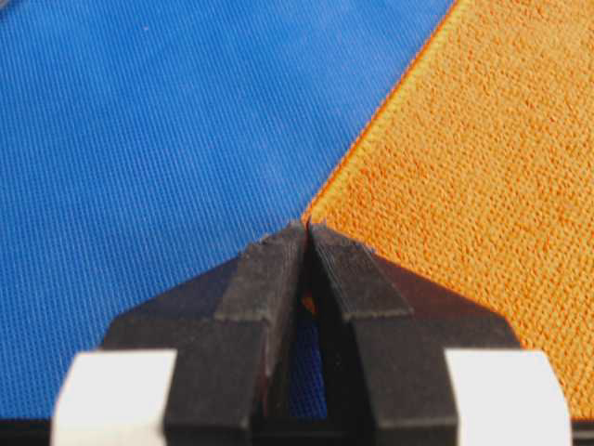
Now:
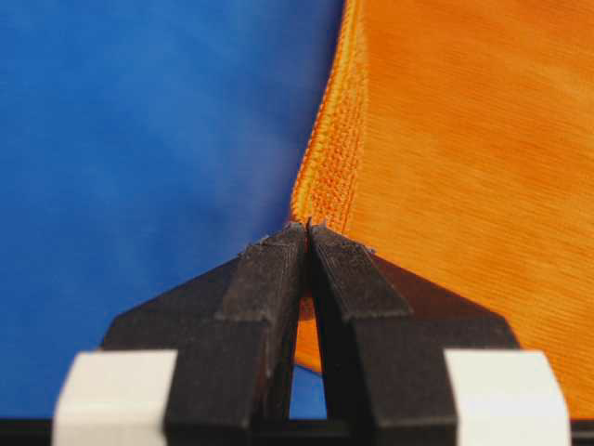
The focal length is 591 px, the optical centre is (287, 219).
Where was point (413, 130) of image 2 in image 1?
out of view
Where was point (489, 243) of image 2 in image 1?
out of view
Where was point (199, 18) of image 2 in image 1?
out of view
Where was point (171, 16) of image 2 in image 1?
out of view
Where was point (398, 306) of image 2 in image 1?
on the gripper
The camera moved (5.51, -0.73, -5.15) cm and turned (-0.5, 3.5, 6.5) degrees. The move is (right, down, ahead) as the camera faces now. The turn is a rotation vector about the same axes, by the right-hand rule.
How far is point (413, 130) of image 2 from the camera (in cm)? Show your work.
In image 1: out of view, so can't triangulate
Depth: about 22.1 cm
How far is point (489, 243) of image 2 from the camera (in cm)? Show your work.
In image 1: out of view, so can't triangulate
Depth: about 20.7 cm
